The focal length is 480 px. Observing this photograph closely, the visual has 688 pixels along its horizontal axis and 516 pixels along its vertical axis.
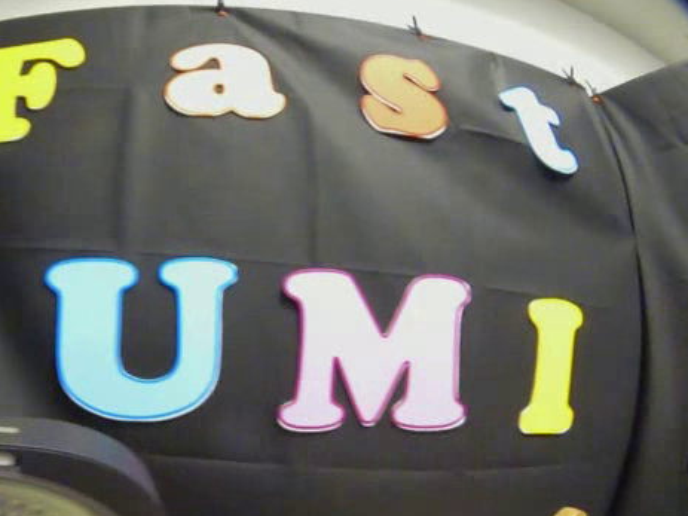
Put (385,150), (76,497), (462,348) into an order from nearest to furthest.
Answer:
1. (76,497)
2. (462,348)
3. (385,150)

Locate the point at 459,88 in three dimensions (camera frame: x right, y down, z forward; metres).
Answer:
(0.331, -0.464, 1.093)

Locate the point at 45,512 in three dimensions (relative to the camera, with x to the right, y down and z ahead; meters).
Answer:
(-0.172, 0.180, 0.209)

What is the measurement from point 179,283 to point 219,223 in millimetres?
149

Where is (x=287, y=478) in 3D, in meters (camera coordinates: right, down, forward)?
(-0.073, 0.430, 0.754)

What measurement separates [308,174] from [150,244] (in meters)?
0.346

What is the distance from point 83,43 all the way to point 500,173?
963mm

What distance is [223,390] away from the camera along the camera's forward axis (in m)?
0.772

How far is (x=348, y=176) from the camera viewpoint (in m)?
0.953

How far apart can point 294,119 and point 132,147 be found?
34.0 centimetres

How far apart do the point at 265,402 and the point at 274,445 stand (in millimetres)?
89

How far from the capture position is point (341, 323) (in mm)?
854

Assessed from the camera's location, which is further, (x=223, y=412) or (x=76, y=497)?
(x=223, y=412)

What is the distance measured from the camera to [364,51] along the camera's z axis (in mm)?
1081

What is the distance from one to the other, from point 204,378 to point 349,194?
0.486m

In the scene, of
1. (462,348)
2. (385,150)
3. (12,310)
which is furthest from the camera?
(385,150)

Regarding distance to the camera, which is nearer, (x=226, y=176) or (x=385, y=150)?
(x=226, y=176)

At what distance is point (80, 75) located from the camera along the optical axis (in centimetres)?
86.5

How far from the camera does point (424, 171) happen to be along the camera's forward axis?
0.990 metres

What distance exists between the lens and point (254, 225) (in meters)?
0.877

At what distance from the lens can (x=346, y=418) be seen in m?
0.809

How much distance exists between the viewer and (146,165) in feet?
2.788

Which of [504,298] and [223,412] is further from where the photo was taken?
[504,298]
